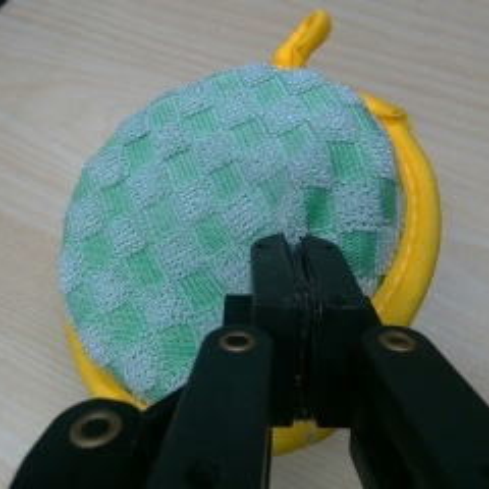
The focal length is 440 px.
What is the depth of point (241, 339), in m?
0.074
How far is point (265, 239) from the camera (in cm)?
10.8
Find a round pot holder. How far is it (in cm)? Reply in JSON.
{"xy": [229, 214], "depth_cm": 12.1}
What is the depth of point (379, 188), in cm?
11.8
